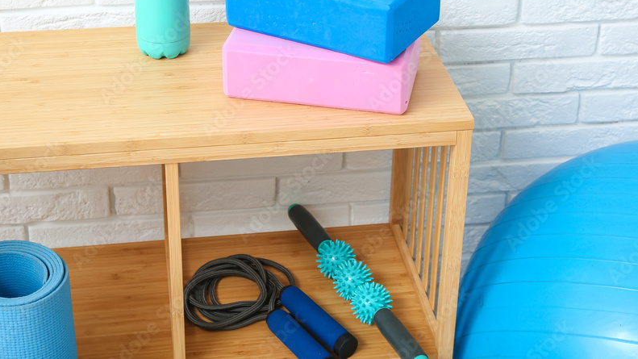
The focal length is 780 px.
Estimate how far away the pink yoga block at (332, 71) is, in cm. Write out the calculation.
Endpoints: (223, 65), (415, 77)
Real size ≈ 26.6 cm
Size in pixels = sqrt((415 - 223)^2 + (77 - 65)^2) = 192 px
Depth = focal length * real size / size in pixels = 780 * 26.6 / 192 = 108.1 cm
